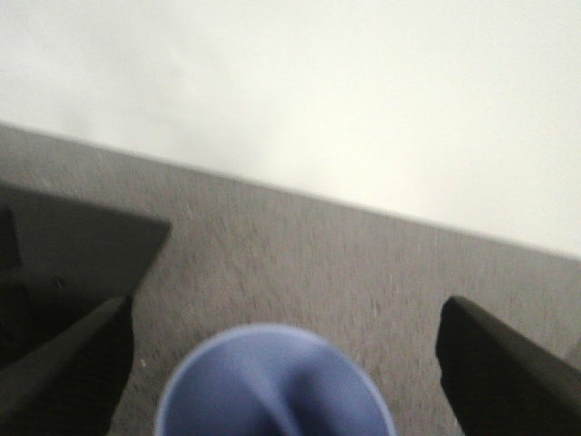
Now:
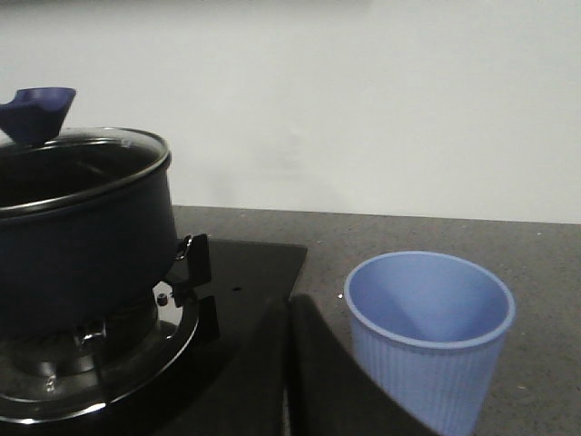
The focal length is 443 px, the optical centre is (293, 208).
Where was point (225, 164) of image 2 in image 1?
[83, 86]
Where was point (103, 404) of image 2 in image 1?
out of view
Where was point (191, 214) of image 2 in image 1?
[28, 144]
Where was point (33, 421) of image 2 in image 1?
out of view
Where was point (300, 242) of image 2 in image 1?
[166, 211]
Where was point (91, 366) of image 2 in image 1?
out of view
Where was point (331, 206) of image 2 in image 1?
[218, 165]
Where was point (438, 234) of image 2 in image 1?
[333, 227]
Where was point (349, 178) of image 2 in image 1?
[245, 137]
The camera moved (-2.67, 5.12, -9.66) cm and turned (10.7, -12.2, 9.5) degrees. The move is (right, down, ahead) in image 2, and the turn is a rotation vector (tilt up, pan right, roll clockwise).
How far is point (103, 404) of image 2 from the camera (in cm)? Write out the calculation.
Match in image 1: out of view, so can't triangulate
Depth by eye ≈ 29.6 cm
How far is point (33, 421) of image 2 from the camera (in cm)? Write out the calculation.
Match in image 1: out of view, so can't triangulate
Depth by eye ≈ 28.4 cm
